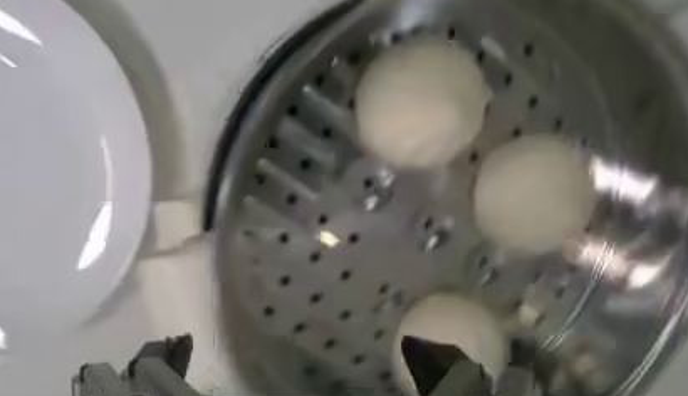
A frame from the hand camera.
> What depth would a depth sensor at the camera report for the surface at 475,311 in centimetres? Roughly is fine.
37
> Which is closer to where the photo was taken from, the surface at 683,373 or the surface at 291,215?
surface at 291,215
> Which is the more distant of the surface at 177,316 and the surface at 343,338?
surface at 343,338
